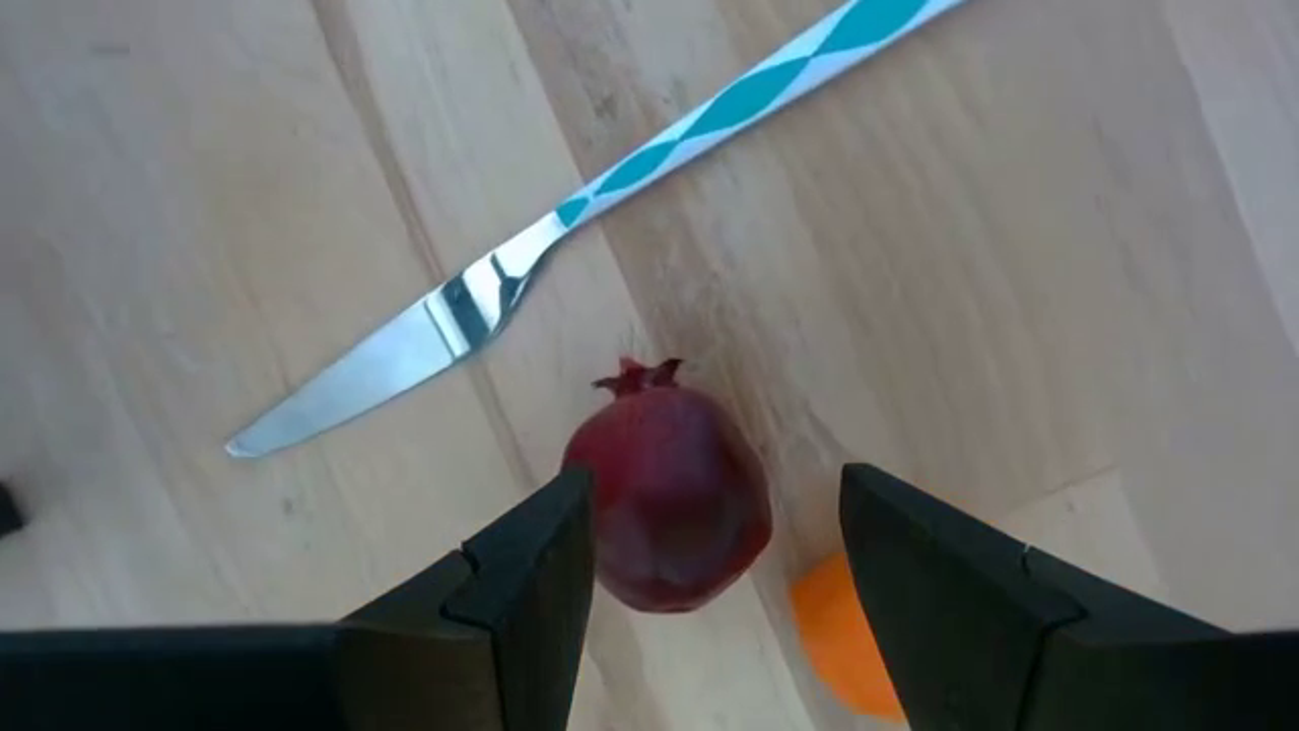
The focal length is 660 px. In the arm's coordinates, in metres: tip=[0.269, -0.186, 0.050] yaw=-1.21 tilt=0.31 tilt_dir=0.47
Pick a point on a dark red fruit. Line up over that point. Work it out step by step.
Dark red fruit: at (670, 506)
Where the gripper would land: (710, 467)
Offset right in the picture ≈ -0.007 m
Offset up in the picture ≈ -0.007 m
Picture right, in the arm's axes = (cos(yaw), sin(yaw)) = (cos(-1.21), sin(-1.21)) = (0.353, -0.936)
Picture up, in the arm's axes = (-sin(yaw), cos(yaw)) = (0.936, 0.353)
Move = offset right × picture right + offset up × picture up = -0.007 × (0.353, -0.936) + (-0.007) × (0.936, 0.353) = (-0.009, 0.004) m
Target = tip + move = (0.269, -0.186) + (-0.009, 0.004) = (0.260, -0.182) m
Distance to move = √((-0.009)² + 0.004²) = 0.010 m
Lined up already (within 0.02 m)? 0.010 < 0.02, so yes
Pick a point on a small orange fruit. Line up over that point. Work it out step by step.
Small orange fruit: at (843, 640)
Where the gripper would land: (710, 467)
Offset right in the picture ≈ 0.032 m
Offset up in the picture ≈ -0.044 m
Picture right, in the arm's axes = (cos(yaw), sin(yaw)) = (cos(-1.21), sin(-1.21)) = (0.353, -0.936)
Picture up, in the arm's axes = (-sin(yaw), cos(yaw)) = (0.936, 0.353)
Move = offset right × picture right + offset up × picture up = 0.032 × (0.353, -0.936) + (-0.044) × (0.936, 0.353) = (-0.030, -0.045) m
Target = tip + move = (0.269, -0.186) + (-0.030, -0.045) = (0.239, -0.231) m
Distance to move = √((-0.030)² + (-0.045)²) = 0.054 m
Lined up already (within 0.02 m)? 0.054 ≥ 0.02, so no
